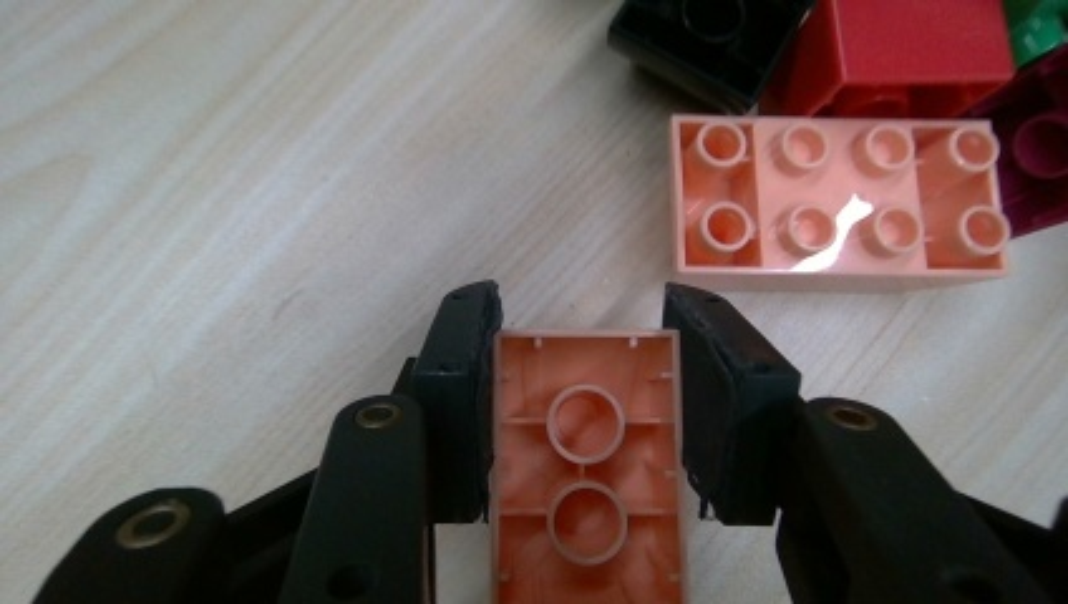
To fit around the salmon brick, the fingers should spread 3.1 cm.
In the real world, the longest dimension of the salmon brick is about 6.3 cm.
The distance from the camera to the salmon brick is 10.6 cm.
